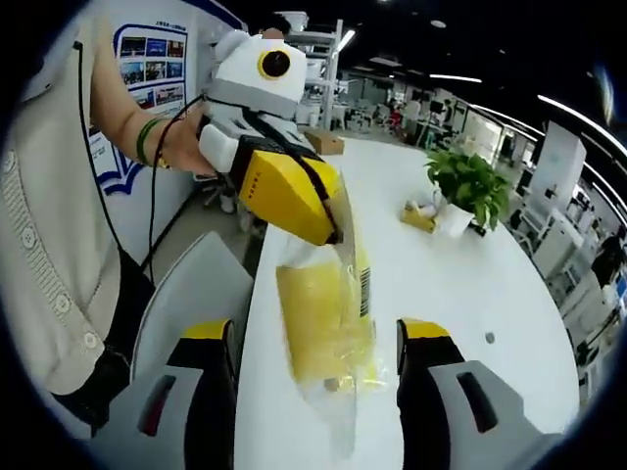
Operator: Checking: how far is the surface at <354, 175> from my camera right now?
Robot: 39.0 inches.
Operator: Which is at a greater distance from the camera, the surface at <169, 133> or the surface at <375, 153>?
Robot: The surface at <375, 153>.
Operator: How much further from the camera does the surface at <197, 183> appear to be than the surface at <251, 356>?
Robot: 72.2 inches.
Operator: The surface at <285, 186> and the surface at <184, 78>: which one is nearer to the camera?
Robot: The surface at <285, 186>.
Operator: what is distance between the surface at <285, 186> and the surface at <169, 133>
Robot: 7.4 inches.
